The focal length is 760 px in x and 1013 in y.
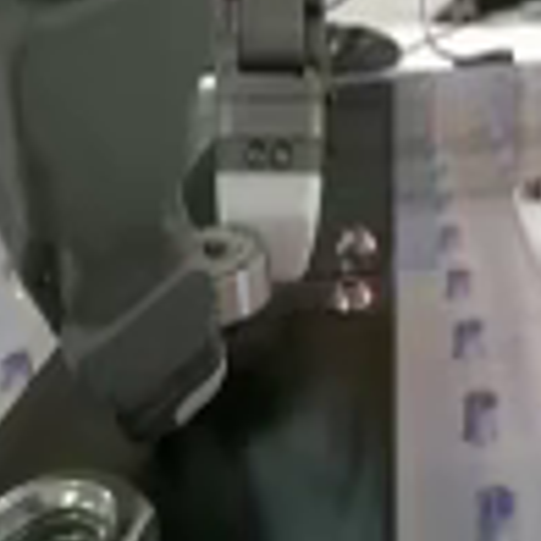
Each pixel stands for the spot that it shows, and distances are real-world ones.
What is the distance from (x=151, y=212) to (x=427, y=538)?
0.179 feet

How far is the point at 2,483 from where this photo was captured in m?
0.123

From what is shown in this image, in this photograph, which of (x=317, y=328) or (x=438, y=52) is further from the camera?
(x=438, y=52)

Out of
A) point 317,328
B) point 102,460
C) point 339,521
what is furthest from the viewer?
point 317,328

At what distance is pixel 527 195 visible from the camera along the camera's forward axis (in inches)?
7.71

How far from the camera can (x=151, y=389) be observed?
0.374 feet

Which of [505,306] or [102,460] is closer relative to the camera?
[102,460]

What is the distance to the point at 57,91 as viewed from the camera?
76mm

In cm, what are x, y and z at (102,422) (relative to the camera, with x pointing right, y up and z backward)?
(-2.7, -1.9, -13.3)

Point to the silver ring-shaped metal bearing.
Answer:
[240,273]

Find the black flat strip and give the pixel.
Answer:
(273, 527)

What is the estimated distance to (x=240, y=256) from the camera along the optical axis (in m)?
0.140

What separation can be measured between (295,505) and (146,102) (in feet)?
0.159

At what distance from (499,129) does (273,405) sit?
182 millimetres

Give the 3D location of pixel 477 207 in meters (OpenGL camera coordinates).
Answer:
(0.060, 0.014, -0.214)

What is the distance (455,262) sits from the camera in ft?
0.611

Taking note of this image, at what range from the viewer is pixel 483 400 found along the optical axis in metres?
0.136

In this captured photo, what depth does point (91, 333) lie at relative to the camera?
0.092m

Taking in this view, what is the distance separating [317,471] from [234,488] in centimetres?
1.2
